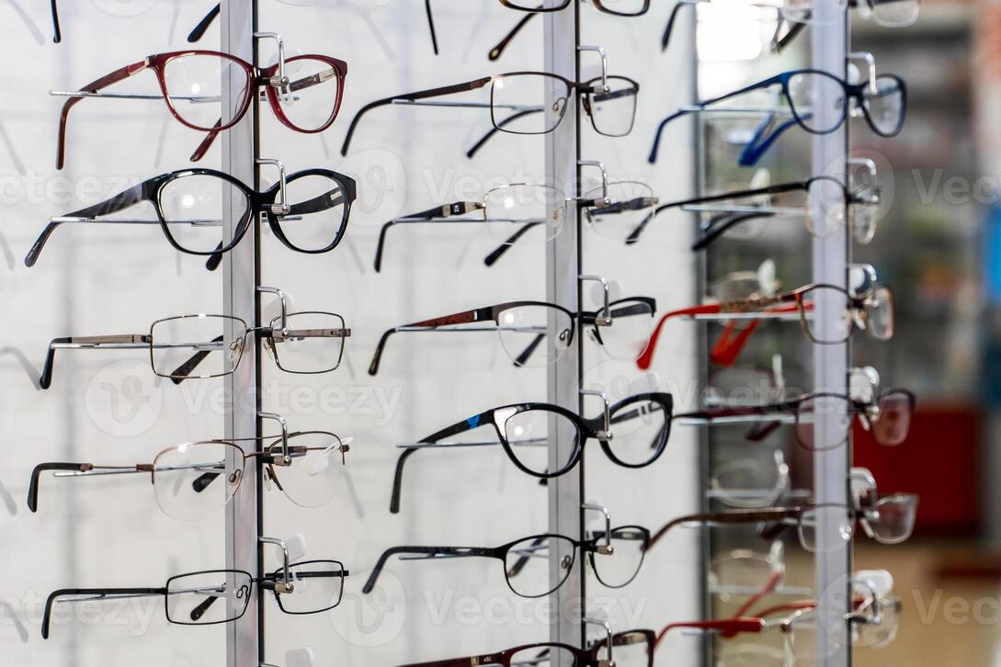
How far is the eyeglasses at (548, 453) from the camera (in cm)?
227.1
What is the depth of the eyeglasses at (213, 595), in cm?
221.3
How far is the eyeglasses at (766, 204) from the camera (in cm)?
237.1
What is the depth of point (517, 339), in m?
2.28
